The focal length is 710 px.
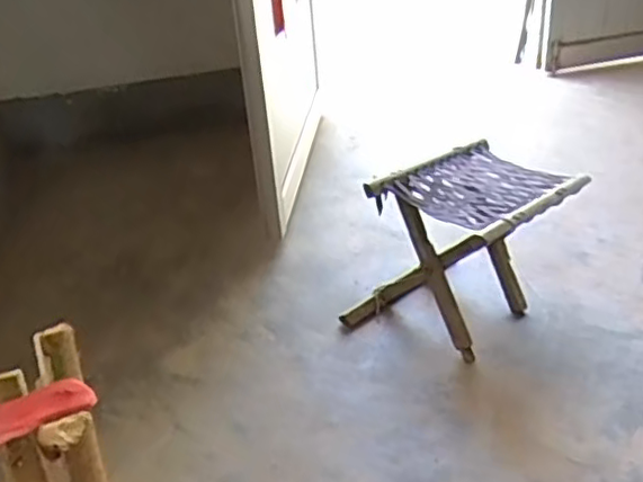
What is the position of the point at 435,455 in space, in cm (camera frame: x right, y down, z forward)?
(16.5, 31.1, 102.7)

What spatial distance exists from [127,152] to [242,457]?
3.584ft

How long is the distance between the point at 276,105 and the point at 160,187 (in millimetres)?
453

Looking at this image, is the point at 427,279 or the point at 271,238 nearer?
the point at 427,279

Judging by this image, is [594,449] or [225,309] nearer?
[594,449]

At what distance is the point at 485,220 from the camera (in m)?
1.174

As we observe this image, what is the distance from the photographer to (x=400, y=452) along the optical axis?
1.040 meters

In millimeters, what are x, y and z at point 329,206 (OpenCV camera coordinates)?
(20, -88, 1809)

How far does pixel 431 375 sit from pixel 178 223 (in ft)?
3.087

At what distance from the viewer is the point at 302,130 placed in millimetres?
2132

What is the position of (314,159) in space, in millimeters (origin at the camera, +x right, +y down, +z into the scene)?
(-20, -242, 2104)

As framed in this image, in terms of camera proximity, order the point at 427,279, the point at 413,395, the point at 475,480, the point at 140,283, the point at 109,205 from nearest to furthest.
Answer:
the point at 475,480, the point at 413,395, the point at 427,279, the point at 140,283, the point at 109,205

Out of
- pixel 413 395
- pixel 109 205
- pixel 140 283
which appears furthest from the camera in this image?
pixel 109 205

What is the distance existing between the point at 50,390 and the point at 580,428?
3.356 ft

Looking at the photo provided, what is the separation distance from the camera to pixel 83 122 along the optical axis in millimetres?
1906

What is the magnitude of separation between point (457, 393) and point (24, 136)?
1.355 m

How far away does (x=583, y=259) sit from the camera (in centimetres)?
148.6

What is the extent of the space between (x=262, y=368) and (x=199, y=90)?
885 mm

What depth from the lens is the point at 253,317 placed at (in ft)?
4.437

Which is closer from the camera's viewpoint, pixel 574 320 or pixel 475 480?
pixel 475 480

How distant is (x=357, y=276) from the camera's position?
4.732 ft

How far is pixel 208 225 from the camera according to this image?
74.12 inches

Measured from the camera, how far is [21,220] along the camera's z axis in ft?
5.791
